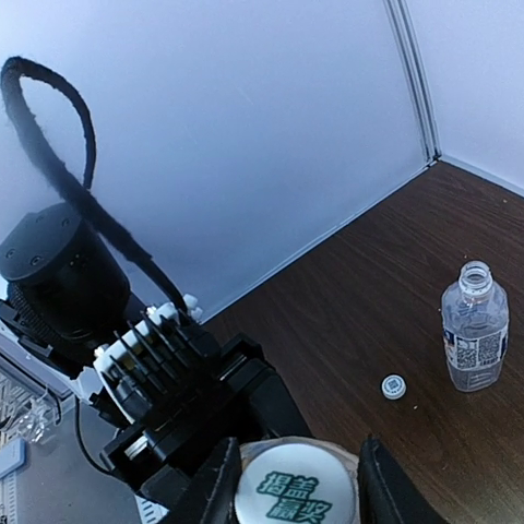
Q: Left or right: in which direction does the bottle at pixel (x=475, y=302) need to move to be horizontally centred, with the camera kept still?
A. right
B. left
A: B
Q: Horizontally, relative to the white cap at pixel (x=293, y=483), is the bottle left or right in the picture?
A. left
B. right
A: B
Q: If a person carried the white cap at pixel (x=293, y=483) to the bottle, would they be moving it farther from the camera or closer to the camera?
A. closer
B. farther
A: B
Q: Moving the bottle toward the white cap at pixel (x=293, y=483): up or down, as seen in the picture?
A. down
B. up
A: A
